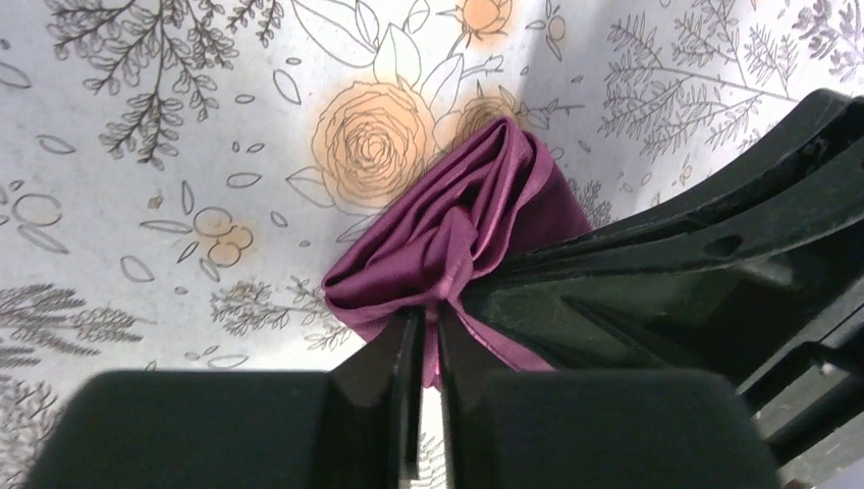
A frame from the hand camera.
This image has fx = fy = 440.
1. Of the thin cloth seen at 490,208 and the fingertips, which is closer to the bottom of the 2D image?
The fingertips are closer to the bottom edge than the thin cloth seen at 490,208.
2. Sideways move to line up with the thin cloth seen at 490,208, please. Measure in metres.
Approximately 0.020 metres right.
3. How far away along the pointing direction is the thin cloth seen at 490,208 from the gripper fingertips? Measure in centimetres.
1.8 centimetres forward.
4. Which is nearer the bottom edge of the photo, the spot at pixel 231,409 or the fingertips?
The spot at pixel 231,409 is nearer the bottom of the photo than the fingertips.
